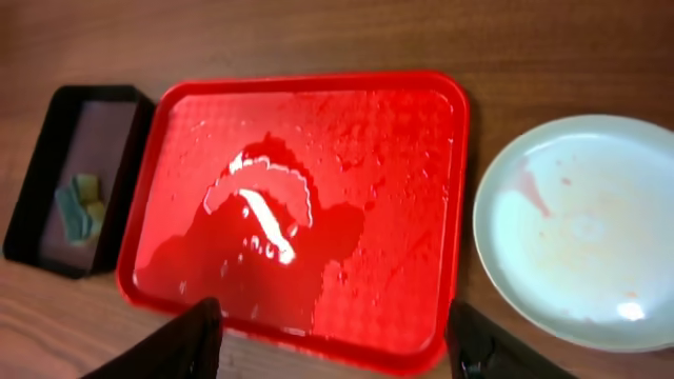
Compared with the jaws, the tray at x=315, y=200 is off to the left.
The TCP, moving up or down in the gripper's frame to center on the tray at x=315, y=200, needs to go 99 mm down.
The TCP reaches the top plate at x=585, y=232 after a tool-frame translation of 211 mm to the right, 82 mm down and 175 mm forward.
